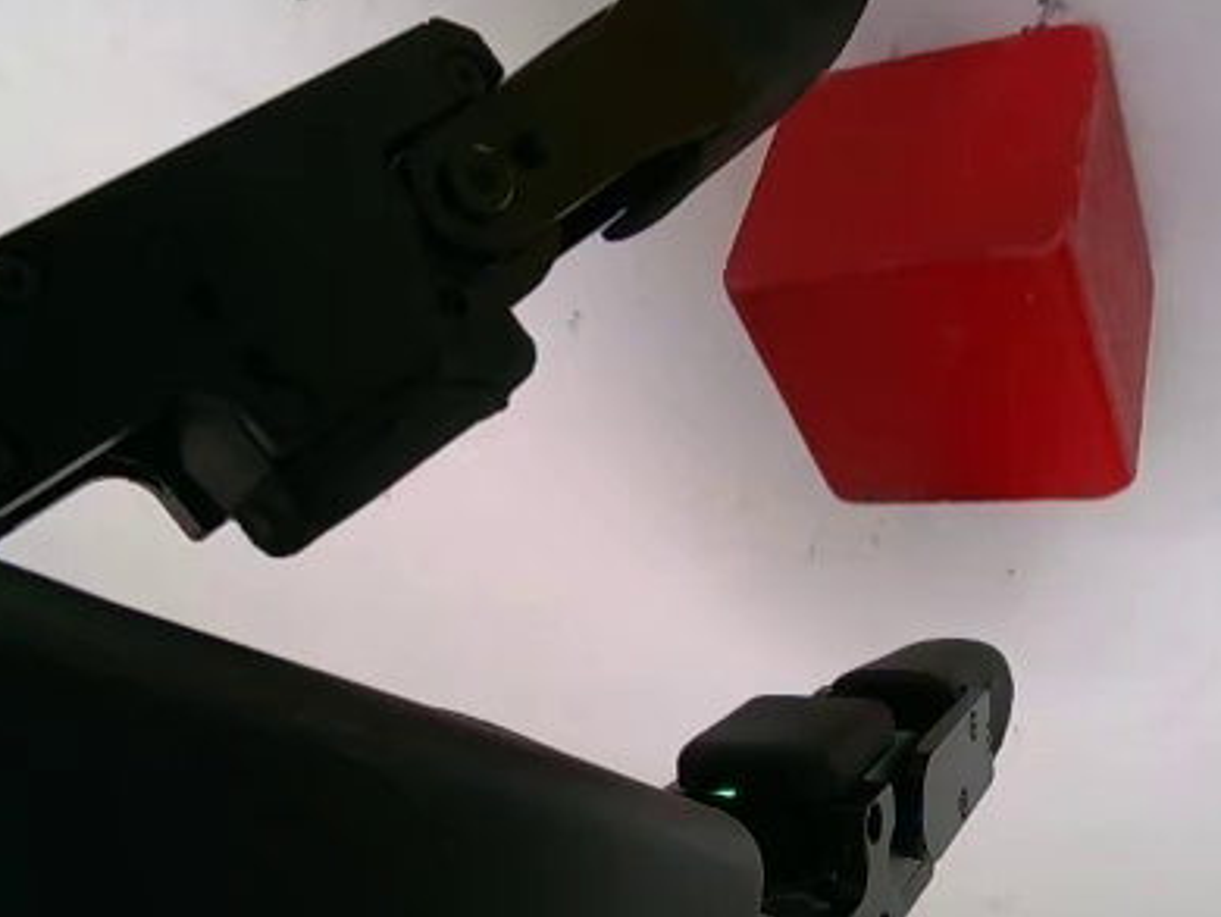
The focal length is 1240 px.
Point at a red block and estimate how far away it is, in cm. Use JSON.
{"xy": [953, 267], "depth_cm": 15.6}
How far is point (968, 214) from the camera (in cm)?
15.9
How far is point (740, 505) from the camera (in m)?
0.30
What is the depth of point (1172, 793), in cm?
36.0
